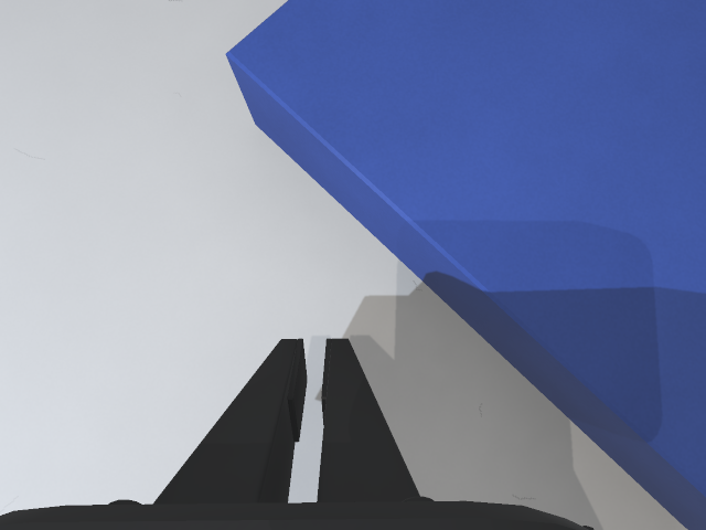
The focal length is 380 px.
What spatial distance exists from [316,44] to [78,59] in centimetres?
9.0

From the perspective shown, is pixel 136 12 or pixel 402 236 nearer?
pixel 402 236

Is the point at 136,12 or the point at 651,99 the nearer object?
the point at 651,99

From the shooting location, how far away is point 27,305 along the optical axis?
0.369ft

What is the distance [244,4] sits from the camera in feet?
0.43

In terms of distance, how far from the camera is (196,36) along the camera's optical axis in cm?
12.9

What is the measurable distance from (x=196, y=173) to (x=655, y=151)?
12.4cm

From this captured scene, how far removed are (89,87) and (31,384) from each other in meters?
0.09

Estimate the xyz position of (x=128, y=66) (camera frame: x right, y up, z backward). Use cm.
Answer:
(-7.4, 6.5, -12.6)

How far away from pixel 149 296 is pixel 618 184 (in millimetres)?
128

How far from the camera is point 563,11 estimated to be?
0.10 m

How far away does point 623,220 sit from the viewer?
0.09 metres

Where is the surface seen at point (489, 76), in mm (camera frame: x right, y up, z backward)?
(33, 45, -92)

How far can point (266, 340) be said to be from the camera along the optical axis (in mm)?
113

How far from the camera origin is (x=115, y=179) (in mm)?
120

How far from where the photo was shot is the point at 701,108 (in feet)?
0.30
